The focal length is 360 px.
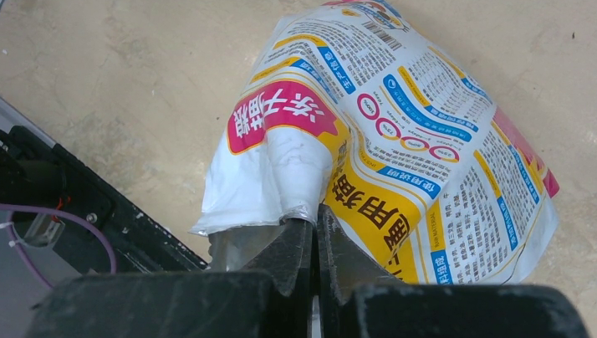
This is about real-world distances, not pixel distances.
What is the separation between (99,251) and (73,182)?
0.103 meters

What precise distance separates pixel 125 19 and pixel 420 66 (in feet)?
1.404

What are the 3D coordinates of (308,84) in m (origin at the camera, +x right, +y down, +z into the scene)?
(0.005, -0.043, 0.183)

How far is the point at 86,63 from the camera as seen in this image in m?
0.524

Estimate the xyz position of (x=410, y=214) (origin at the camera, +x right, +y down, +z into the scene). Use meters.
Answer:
(0.057, 0.023, 0.182)

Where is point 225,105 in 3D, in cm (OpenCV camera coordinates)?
(-9.3, -8.1, 47.1)

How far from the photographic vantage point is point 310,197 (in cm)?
13.6

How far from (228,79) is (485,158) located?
0.336 metres

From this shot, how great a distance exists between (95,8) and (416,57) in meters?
0.469

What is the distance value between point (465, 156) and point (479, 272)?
0.072m

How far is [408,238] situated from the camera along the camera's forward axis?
19.6cm

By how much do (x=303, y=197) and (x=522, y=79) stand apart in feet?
1.188

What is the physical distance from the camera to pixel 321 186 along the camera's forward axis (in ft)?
0.478

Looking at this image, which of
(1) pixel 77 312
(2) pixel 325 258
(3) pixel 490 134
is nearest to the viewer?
(1) pixel 77 312

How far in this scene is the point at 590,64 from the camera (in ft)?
1.193

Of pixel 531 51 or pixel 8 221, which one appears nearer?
pixel 531 51

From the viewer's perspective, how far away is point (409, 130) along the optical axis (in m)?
0.220

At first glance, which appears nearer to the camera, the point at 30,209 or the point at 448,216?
the point at 448,216

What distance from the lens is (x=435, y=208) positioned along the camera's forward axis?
20.1 centimetres

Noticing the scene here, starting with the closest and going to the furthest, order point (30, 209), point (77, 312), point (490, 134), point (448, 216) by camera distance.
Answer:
1. point (77, 312)
2. point (448, 216)
3. point (490, 134)
4. point (30, 209)

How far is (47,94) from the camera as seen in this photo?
0.543 meters

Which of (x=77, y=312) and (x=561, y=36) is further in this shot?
(x=561, y=36)

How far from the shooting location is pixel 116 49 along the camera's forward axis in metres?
0.511
